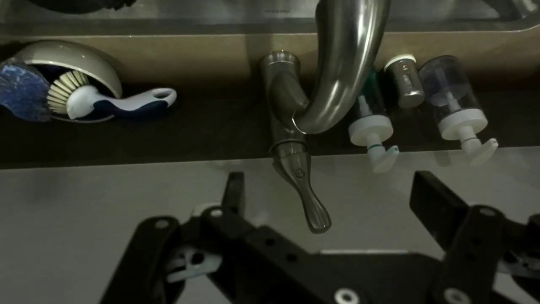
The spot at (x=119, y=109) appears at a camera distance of 415 mm.
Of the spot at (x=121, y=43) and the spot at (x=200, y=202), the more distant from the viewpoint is the spot at (x=200, y=202).
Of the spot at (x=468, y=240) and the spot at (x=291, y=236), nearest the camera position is the spot at (x=468, y=240).
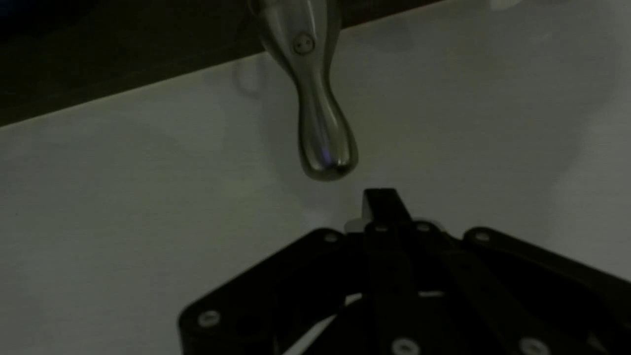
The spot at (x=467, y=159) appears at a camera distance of 306 mm.
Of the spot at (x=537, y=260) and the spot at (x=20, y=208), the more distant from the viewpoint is the spot at (x=20, y=208).
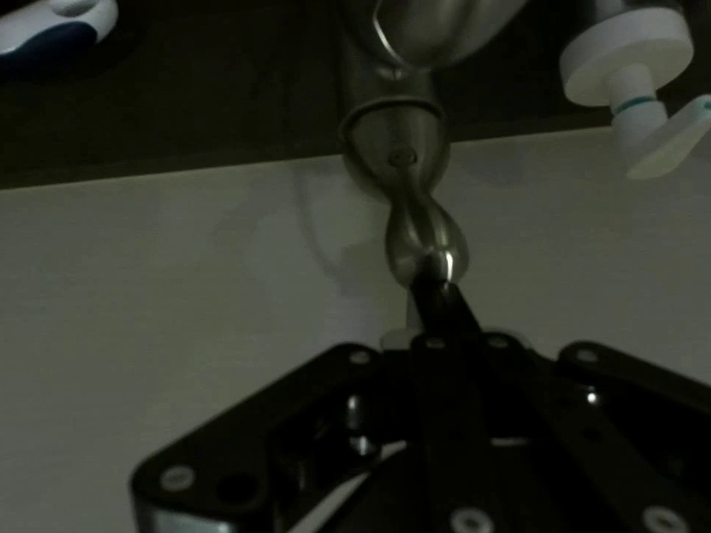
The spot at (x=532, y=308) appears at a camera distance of 360 mm.
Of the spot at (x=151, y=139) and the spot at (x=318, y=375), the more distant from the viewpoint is the spot at (x=151, y=139).
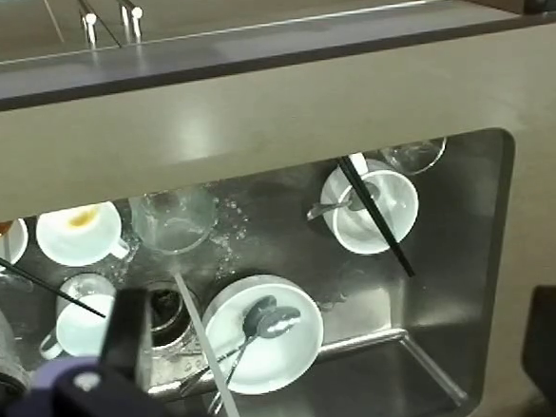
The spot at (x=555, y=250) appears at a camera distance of 795 mm.
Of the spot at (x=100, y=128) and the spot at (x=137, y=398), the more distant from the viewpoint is the spot at (x=100, y=128).
